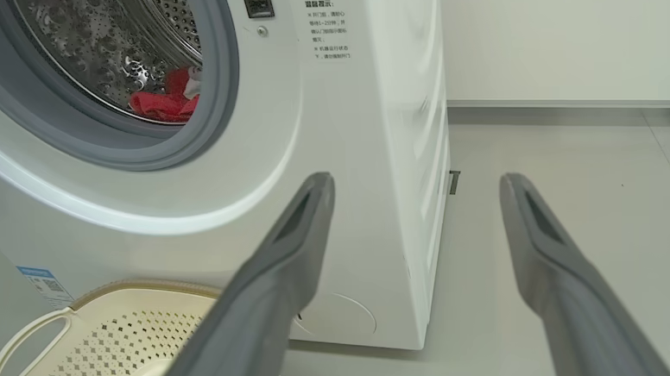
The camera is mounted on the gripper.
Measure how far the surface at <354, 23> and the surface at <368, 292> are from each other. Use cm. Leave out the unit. 30.6
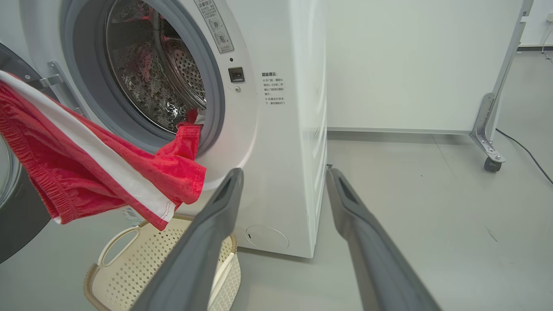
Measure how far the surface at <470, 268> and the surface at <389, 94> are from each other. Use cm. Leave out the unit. 62.1
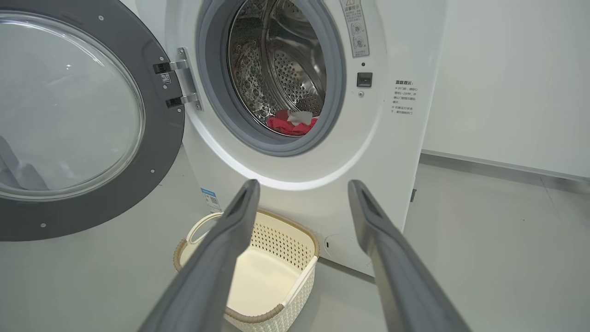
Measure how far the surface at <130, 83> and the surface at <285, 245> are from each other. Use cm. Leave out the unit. 47.4
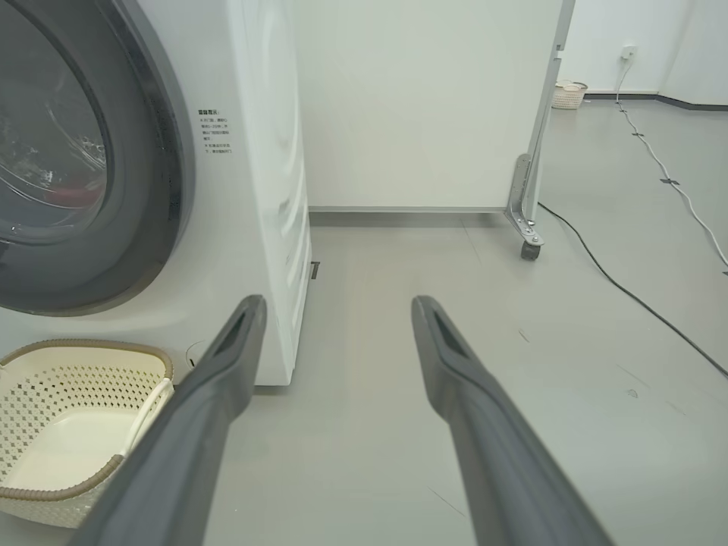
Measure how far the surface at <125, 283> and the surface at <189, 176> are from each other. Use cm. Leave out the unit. 16.2
